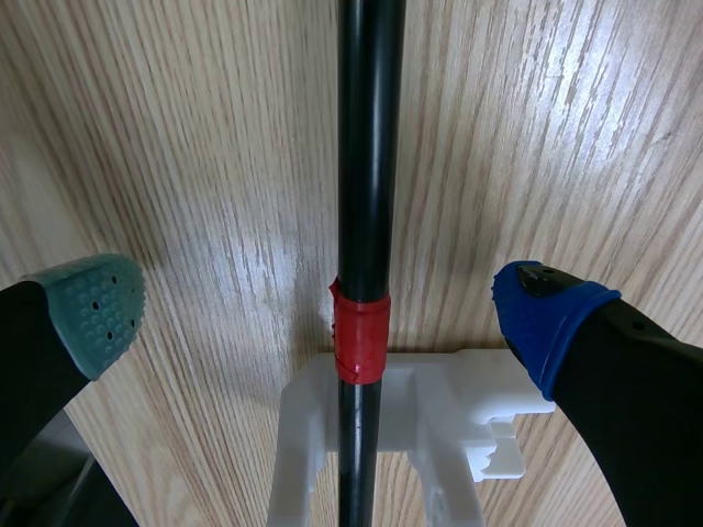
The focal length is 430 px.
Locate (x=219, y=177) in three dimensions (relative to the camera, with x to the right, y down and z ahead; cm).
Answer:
(-3.6, -2.2, 11.0)

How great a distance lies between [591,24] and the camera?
0.09 metres

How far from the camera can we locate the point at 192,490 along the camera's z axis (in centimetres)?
20.4

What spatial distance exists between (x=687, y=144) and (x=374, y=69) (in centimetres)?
8.5

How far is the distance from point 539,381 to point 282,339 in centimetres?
8.3

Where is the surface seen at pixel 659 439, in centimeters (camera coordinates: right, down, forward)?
(4.6, 2.7, 6.5)

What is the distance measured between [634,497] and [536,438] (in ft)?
0.40

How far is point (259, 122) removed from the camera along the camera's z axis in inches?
4.01

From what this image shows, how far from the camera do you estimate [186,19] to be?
89 mm

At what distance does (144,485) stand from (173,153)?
0.17 m

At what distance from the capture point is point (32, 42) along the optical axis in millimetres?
91

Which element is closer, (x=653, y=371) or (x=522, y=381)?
(x=653, y=371)

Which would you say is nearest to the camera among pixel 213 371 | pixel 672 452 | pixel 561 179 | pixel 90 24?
pixel 672 452

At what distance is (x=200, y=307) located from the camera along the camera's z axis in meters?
0.14

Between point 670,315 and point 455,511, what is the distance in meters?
0.09

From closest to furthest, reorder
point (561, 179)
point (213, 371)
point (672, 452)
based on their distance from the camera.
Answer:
point (672, 452)
point (561, 179)
point (213, 371)

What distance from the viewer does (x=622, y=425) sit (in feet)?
0.24

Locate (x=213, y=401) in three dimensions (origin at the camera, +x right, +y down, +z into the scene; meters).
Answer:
(-0.055, 0.054, 0.164)

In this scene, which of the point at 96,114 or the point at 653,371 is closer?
the point at 653,371

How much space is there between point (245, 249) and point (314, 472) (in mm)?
68

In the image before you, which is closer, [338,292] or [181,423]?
[338,292]

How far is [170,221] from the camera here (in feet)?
0.39

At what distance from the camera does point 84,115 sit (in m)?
0.10
